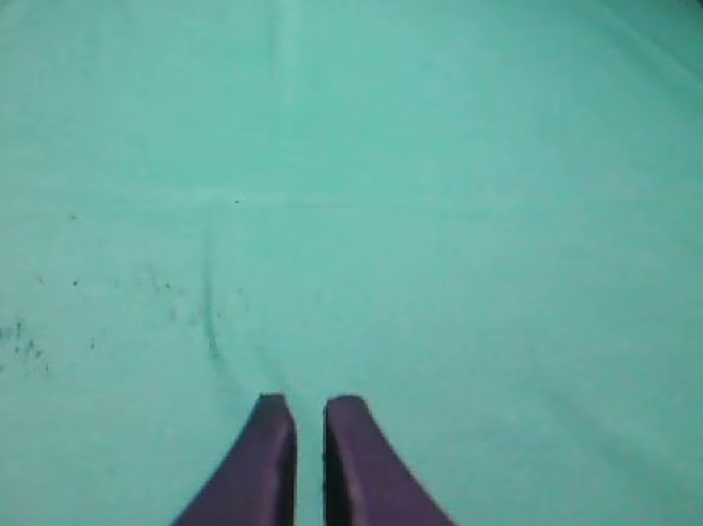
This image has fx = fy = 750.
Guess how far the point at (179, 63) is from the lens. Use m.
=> 0.512 m
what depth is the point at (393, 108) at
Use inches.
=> 18.0 in
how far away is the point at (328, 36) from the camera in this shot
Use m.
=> 0.536 m
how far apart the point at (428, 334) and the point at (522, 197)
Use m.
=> 0.108 m
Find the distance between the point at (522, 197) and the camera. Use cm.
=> 38.7 cm
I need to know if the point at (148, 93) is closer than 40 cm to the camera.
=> No
